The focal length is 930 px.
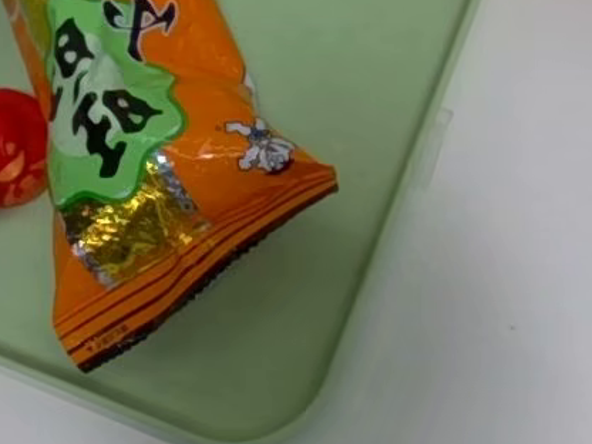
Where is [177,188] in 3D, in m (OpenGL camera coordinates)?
(-0.037, 0.010, -0.288)

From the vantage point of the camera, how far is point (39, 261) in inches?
13.37

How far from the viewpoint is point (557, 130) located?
33.0 centimetres

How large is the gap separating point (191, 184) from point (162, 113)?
0.02m

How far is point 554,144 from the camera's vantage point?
329 mm

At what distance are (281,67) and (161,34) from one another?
56 mm

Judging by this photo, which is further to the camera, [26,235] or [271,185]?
[26,235]

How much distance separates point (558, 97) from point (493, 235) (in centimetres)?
5.3

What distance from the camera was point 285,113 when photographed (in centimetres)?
34.5

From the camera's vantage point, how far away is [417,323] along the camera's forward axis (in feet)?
1.03

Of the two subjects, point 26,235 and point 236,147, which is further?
point 26,235

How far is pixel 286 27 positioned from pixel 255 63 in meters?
0.02

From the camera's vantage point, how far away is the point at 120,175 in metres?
0.29

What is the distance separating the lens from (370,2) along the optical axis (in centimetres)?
35.6

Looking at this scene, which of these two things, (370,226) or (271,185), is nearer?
(271,185)

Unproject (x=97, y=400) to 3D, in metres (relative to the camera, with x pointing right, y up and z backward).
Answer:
(-0.069, -0.062, -0.311)

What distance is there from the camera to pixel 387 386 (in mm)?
307
